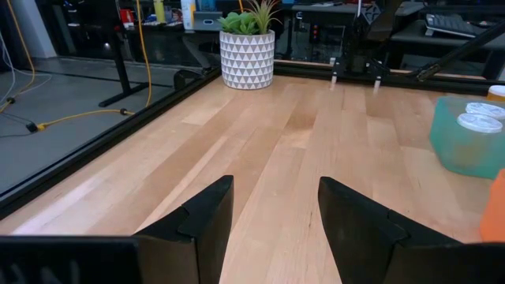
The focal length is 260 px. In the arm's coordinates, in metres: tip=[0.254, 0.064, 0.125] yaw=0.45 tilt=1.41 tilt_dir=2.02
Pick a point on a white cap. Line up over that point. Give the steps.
White cap: at (481, 123)
Where the gripper would land: below the picture
Gap right in the picture: about 0.278 m
Gap up in the picture: about 0.208 m
Picture right, in the arm's axes = (cos(yaw), sin(yaw)) = (cos(0.45), sin(0.45)) = (0.900, 0.435)
Picture up, in the arm's axes = (-sin(yaw), cos(yaw)) = (-0.435, 0.900)
Move = gap right * picture right + gap up * picture up = 0.278 * (0.900, 0.435) + 0.208 * (-0.435, 0.900) = (0.160, 0.308) m
Goal = tip + move = (0.254, 0.064) + (0.160, 0.308) = (0.414, 0.372) m
Distance to move = sqrt(0.160^2 + 0.308^2) = 0.347 m
Lined up before the move (within 0.02 m)? 0.347 >= 0.02, so no
